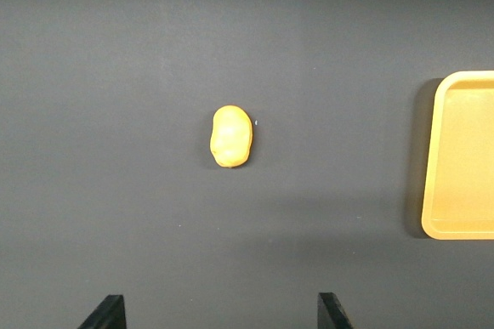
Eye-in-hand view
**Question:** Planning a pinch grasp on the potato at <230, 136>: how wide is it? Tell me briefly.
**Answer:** About 64 mm.

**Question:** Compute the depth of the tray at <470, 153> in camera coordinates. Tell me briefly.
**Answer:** Roughly 528 mm.

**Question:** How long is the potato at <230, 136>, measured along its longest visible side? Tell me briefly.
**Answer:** It's about 96 mm long.

